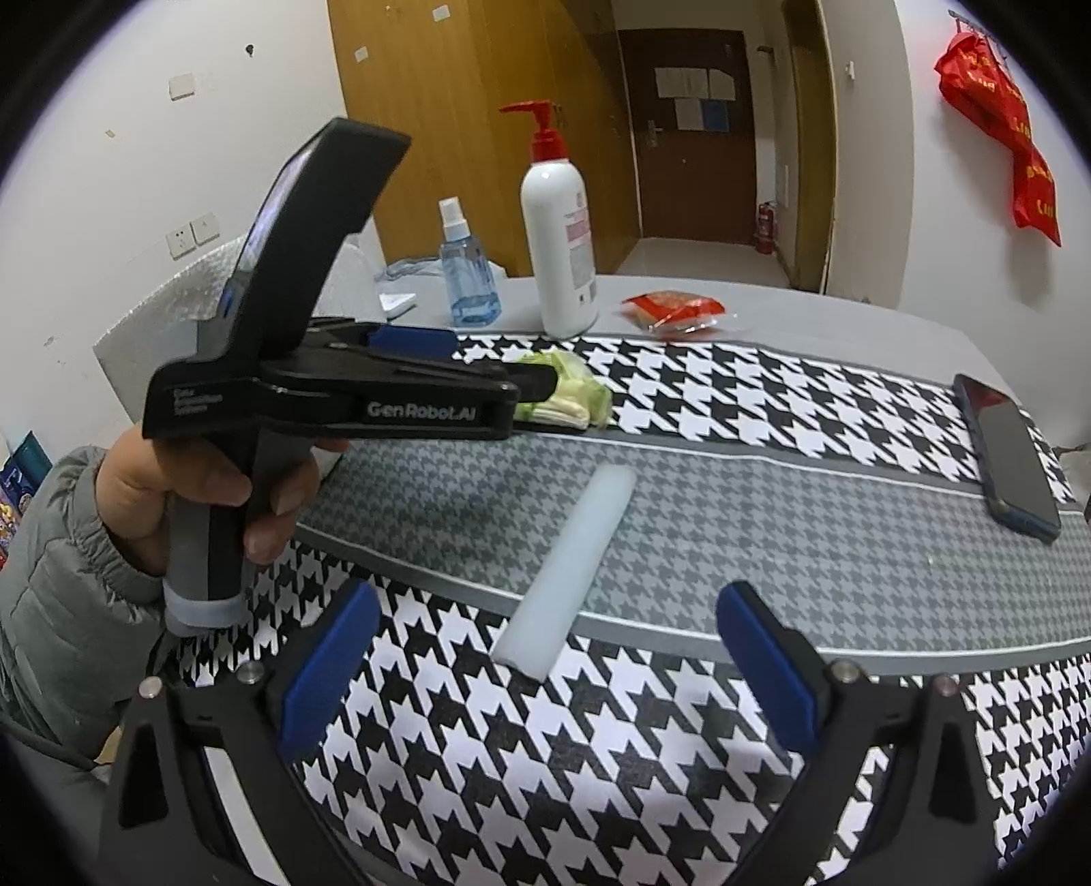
The white foam strip is roughly 0.9 in across.
The white foam strip has a depth from the camera of 6.6 in.
